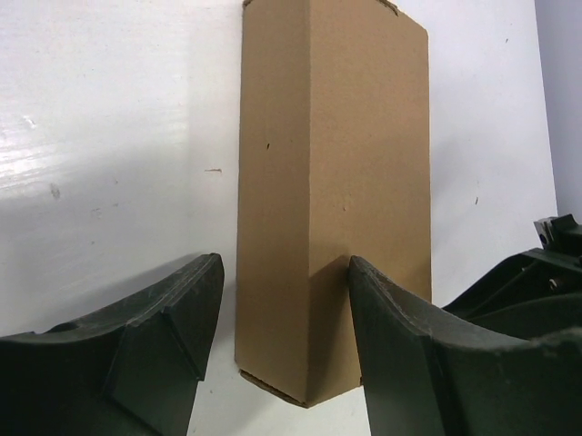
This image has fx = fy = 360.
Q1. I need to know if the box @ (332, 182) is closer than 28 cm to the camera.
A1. Yes

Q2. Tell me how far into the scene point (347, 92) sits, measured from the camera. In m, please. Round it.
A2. 0.15 m

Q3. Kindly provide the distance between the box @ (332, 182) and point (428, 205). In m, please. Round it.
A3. 0.08 m

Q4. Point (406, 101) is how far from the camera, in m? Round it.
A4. 0.18 m

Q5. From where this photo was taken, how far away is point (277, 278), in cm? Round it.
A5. 15 cm

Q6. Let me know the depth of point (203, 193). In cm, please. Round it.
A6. 16 cm

